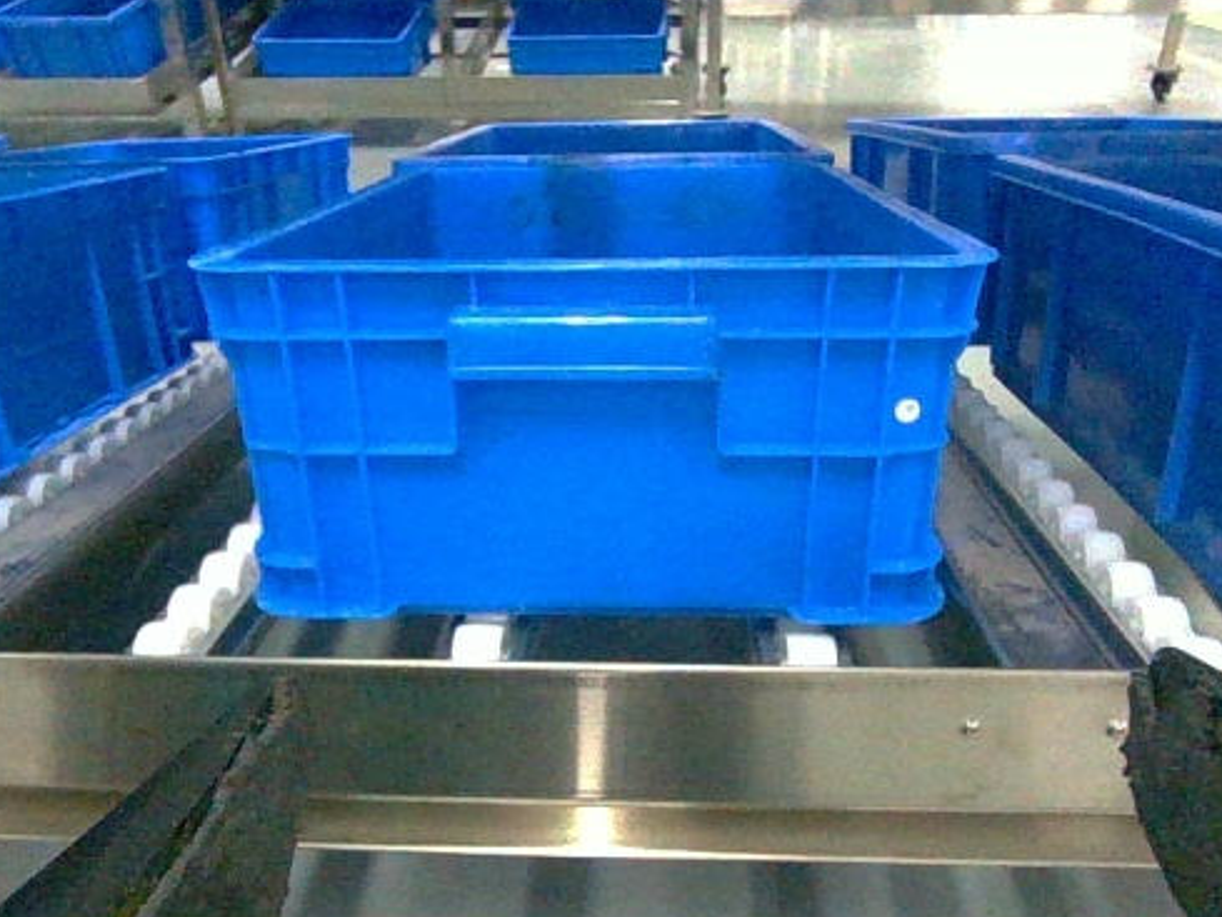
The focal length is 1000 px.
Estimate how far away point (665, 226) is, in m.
0.789
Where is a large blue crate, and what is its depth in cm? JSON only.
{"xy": [551, 386], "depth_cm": 40.0}
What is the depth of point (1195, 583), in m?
0.545
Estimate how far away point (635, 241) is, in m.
0.793
